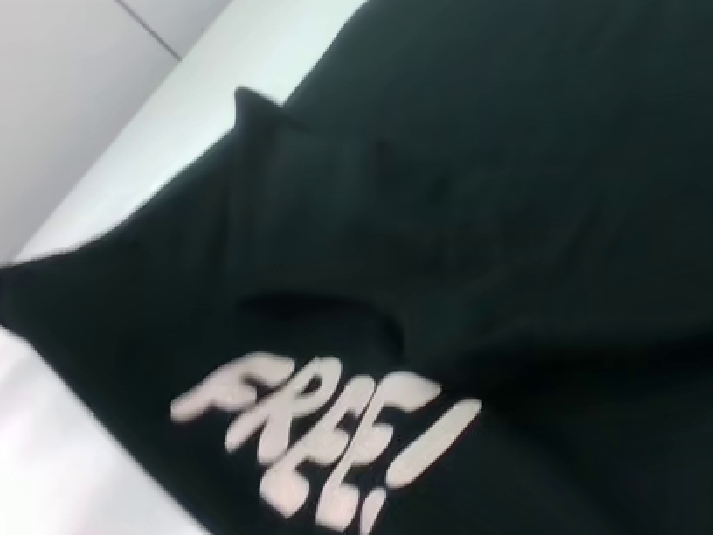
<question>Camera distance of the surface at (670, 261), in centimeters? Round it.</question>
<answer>Around 34 centimeters.</answer>
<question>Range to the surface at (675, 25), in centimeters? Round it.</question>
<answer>Around 42 centimeters.</answer>
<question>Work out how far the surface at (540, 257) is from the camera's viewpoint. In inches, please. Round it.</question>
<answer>Around 15 inches.</answer>
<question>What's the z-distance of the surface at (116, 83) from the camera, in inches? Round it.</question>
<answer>Around 39 inches.</answer>
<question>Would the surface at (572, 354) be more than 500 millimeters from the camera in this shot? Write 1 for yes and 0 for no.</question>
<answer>0</answer>
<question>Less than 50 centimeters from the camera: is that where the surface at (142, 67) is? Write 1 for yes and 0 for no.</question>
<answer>0</answer>
